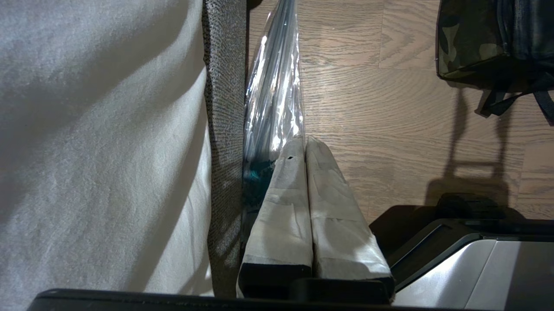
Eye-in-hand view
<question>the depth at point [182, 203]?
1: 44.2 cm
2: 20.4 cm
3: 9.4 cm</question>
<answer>2</answer>
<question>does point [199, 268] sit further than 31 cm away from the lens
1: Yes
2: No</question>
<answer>2</answer>
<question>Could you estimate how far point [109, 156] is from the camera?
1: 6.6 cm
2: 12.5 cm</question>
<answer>2</answer>
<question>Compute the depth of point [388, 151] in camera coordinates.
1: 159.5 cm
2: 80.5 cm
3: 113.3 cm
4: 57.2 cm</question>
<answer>4</answer>
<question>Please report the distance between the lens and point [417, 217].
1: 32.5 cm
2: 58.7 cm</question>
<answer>2</answer>
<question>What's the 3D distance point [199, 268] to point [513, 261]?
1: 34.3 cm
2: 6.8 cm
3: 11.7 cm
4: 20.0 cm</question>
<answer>1</answer>
